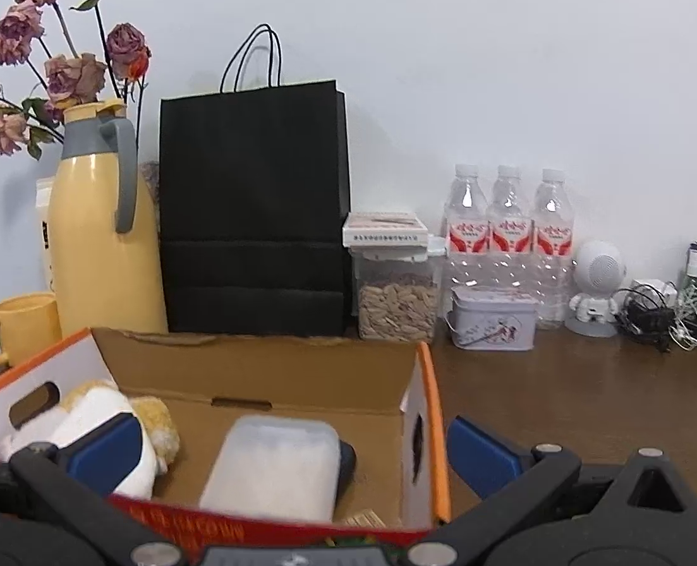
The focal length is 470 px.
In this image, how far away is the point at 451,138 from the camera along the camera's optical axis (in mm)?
641

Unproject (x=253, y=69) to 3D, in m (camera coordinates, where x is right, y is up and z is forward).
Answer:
(-0.136, 0.324, 0.646)

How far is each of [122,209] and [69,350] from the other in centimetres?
16.1

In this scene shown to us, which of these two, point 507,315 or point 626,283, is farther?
point 626,283

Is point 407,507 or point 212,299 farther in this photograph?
point 212,299

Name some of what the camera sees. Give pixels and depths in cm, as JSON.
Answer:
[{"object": "box", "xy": [257, 375], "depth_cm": 41.4}]

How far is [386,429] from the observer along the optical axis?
0.384 m

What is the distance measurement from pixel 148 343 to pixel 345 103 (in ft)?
1.425

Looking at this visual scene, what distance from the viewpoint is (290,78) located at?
2.119ft

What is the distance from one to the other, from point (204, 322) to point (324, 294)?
0.174 metres

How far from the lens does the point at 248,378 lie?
0.416 meters

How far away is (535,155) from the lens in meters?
0.631

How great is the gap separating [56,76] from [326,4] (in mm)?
393

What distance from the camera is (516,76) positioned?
0.607m

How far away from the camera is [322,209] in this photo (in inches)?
22.42

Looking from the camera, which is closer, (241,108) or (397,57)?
(241,108)

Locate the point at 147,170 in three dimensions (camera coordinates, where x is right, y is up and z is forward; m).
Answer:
(-0.277, 0.161, 0.604)

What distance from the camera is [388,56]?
0.623 m
